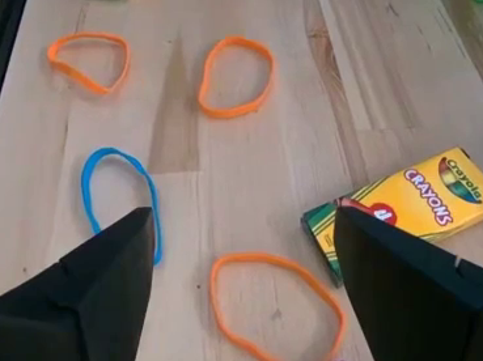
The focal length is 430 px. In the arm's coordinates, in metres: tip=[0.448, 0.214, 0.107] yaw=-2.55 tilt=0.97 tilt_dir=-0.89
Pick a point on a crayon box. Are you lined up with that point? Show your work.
Crayon box: at (406, 209)
Where the gripper would land if lowered straight down: (263, 319)
Offset right in the picture ~ 0.075 m
Offset up in the picture ~ 0.049 m
Picture right, in the arm's axes = (cos(yaw), sin(yaw)) = (cos(-2.55), sin(-2.55)) = (-0.830, -0.558)
Picture up, in the arm's axes = (-sin(yaw), cos(yaw)) = (0.558, -0.830)
Move = offset right * picture right + offset up * picture up = 0.075 * (-0.830, -0.558) + 0.049 * (0.558, -0.830) = (-0.035, -0.083) m
Target = tip + move = (0.448, 0.214) + (-0.035, -0.083) = (0.413, 0.131) m
Length of the move = sqrt((-0.035)**2 + (-0.083)**2) = 0.090 m
Lined up (within 0.02 m)? 0.090 >= 0.02, so no
